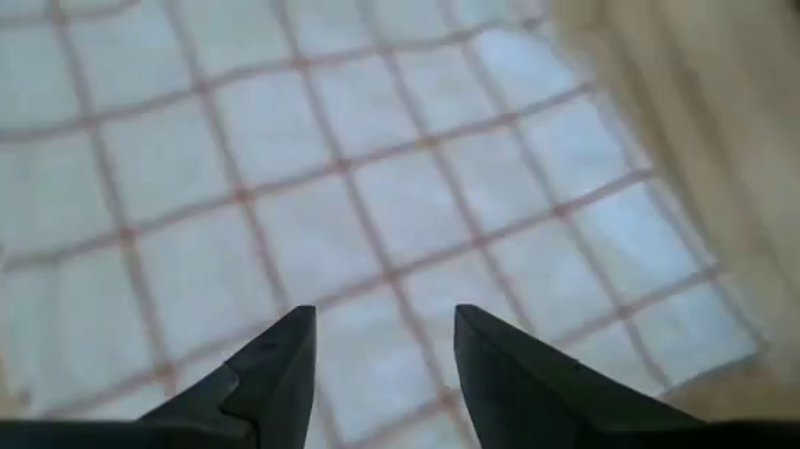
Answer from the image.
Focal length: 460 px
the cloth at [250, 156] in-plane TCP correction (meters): 0.059 to the left and 0.020 up
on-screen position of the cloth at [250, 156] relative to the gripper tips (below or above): above
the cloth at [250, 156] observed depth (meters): 0.238
